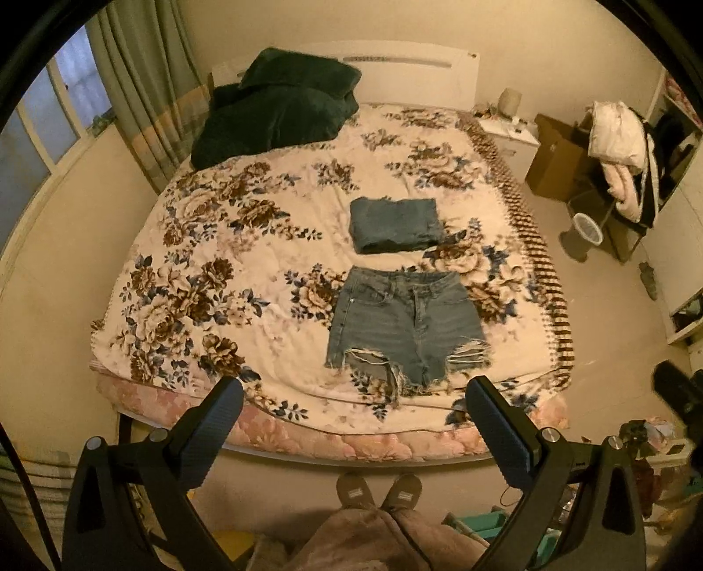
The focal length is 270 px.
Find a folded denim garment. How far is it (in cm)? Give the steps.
Pixel: (396, 225)
Edge pixels: (349, 225), (442, 225)
Apparent size = 442 - 349 = 93 px
Physical size ≈ 31.2 cm
Depth = focal length * physical size / apparent size = 270 * 31.2 / 93 = 90.6 cm
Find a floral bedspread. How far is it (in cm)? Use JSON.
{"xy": [246, 281], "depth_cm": 79.7}
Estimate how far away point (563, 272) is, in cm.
135.9
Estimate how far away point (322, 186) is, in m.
0.997
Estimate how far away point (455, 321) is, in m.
0.703
